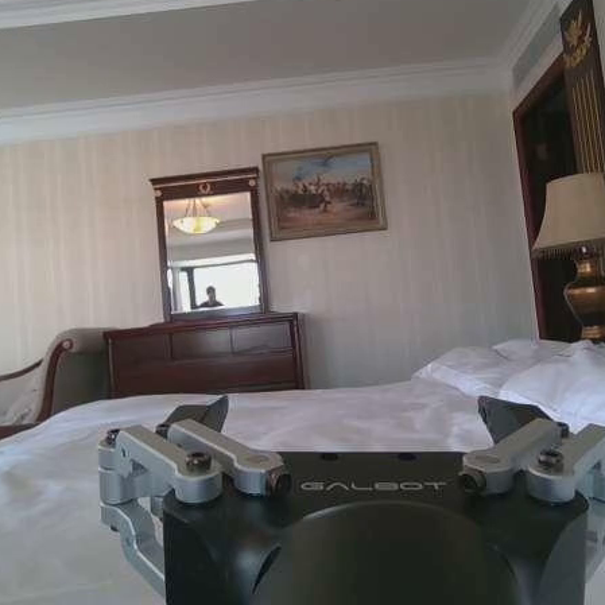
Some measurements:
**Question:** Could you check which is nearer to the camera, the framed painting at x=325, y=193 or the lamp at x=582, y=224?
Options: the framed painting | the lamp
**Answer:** the lamp

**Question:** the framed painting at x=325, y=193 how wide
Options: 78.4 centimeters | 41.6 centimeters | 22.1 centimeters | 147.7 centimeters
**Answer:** 78.4 centimeters

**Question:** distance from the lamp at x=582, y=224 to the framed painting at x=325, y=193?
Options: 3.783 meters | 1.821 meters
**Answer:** 1.821 meters

